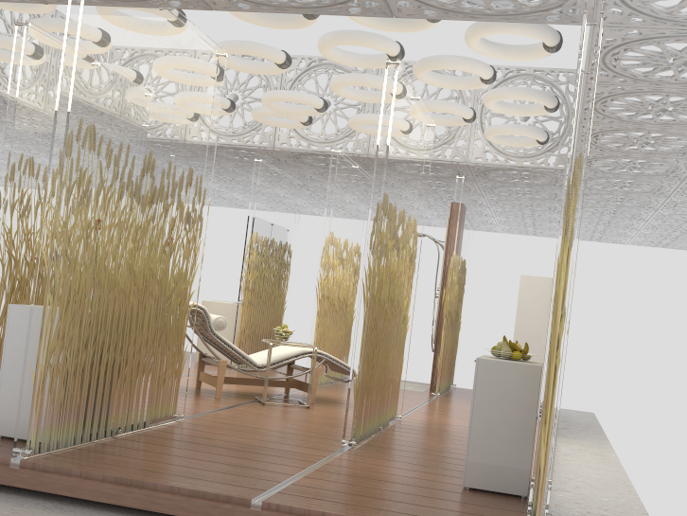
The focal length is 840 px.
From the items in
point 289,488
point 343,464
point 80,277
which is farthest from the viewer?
point 343,464

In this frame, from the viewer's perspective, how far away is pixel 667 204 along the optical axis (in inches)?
441

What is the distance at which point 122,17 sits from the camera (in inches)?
182

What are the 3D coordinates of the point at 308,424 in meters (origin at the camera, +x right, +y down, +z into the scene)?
(-0.27, 1.27, 6.36)

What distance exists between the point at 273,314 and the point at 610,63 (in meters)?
6.63

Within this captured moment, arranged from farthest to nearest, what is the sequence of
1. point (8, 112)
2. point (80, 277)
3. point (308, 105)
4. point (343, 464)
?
point (308, 105), point (8, 112), point (343, 464), point (80, 277)

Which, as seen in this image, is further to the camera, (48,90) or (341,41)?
(341,41)

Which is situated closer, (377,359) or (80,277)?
(80,277)

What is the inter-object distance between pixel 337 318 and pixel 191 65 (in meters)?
4.79

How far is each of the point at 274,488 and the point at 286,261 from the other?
7714 millimetres

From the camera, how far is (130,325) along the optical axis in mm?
5011

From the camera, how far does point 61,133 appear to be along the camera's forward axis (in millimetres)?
4296

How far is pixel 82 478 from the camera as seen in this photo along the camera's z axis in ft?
13.1

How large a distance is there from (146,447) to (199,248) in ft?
5.19

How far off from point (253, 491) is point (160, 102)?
2443 mm

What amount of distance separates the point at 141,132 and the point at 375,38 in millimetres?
2488

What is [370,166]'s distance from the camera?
1106 cm

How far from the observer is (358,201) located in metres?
10.2

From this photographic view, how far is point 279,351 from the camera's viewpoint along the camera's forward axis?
788 cm

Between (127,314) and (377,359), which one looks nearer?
(127,314)

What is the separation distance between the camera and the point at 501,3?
524cm

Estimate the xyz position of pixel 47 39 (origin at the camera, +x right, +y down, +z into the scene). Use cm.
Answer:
(-209, -154, 607)

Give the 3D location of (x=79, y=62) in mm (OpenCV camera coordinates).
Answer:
(-1315, -968, 4268)
